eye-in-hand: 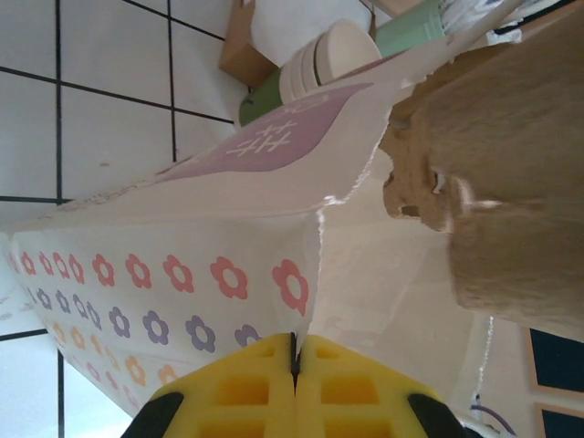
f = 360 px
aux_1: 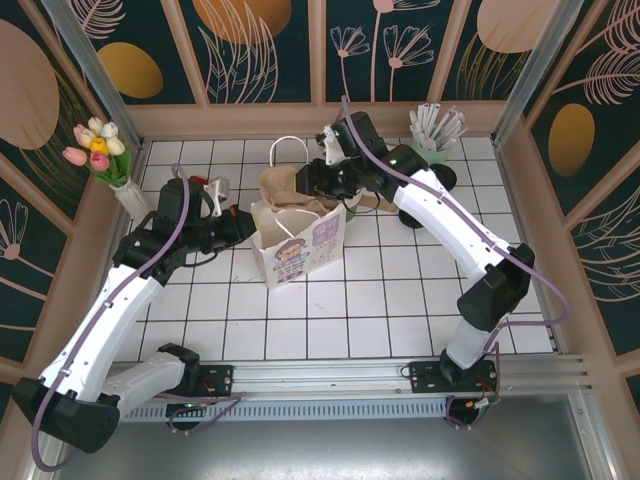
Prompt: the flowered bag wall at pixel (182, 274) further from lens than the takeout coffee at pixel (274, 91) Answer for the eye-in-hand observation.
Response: No

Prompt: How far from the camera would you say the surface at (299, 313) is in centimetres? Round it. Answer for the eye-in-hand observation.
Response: 9

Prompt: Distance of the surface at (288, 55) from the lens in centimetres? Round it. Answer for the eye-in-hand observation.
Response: 42

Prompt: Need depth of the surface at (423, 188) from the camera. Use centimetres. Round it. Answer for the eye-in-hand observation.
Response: 10

